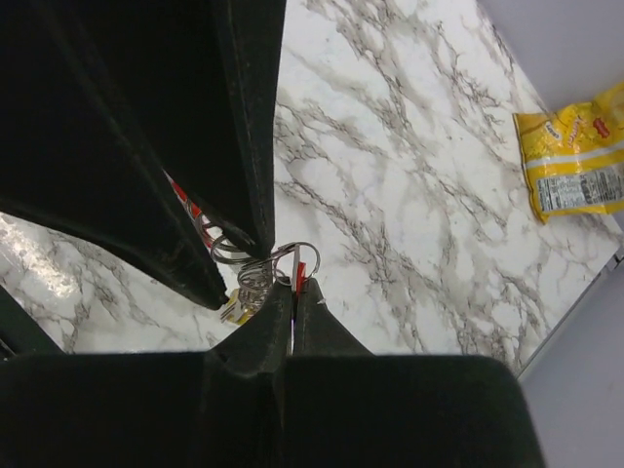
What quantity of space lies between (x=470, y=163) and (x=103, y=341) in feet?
1.672

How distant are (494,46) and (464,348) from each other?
447 mm

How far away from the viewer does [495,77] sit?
1.859 ft

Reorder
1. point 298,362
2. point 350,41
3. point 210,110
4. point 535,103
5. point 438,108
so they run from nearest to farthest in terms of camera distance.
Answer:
point 298,362, point 210,110, point 350,41, point 438,108, point 535,103

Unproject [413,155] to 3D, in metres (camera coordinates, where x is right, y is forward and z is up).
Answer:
(0.134, 0.515, 0.108)

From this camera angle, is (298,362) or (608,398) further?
(608,398)

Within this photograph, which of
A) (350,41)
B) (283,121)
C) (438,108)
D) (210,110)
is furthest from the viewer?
(438,108)

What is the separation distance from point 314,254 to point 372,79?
0.806ft

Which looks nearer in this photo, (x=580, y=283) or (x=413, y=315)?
(x=413, y=315)

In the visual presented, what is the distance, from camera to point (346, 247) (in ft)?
1.564

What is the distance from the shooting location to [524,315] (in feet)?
1.813

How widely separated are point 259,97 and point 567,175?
0.610 meters

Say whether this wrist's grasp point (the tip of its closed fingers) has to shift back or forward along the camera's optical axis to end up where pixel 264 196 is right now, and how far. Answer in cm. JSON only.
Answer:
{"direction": "back", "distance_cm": 6.9}

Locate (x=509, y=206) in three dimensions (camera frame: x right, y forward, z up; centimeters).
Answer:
(28.6, 55.8, 4.4)

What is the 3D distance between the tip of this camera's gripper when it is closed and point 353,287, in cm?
33.4

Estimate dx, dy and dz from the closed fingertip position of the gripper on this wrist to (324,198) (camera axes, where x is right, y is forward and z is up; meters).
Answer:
(0.018, 0.323, 0.066)

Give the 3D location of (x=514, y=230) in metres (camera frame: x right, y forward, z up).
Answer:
(0.293, 0.557, 0.008)

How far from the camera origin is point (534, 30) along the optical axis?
1.781 ft

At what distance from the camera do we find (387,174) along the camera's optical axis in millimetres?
501

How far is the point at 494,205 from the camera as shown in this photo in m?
0.550

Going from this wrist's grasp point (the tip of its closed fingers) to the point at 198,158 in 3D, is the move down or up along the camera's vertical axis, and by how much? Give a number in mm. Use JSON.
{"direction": "up", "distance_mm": 35}

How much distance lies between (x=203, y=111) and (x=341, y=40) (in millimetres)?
494

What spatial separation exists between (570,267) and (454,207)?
0.748 ft

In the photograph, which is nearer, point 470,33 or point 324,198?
point 324,198

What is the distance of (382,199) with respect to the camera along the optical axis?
0.496 m

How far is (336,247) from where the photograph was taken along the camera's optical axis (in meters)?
0.473

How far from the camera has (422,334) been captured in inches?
19.71
